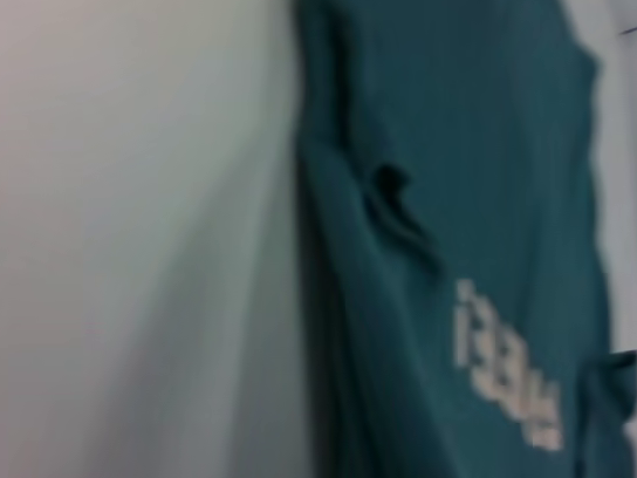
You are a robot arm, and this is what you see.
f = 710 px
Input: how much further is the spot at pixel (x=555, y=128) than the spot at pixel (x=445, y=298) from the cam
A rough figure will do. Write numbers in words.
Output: twenty-seven centimetres
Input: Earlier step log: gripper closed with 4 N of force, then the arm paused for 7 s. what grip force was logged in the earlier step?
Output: The logged grip force was 4 N.
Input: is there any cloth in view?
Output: Yes, there's cloth in view.
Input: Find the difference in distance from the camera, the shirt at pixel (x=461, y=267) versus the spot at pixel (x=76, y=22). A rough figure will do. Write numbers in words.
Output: twenty centimetres
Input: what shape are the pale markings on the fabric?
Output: blocky, letter-like shapes
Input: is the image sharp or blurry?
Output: quite blurry, out of focus
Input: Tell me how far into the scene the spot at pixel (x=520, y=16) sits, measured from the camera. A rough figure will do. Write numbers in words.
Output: fifty-seven centimetres
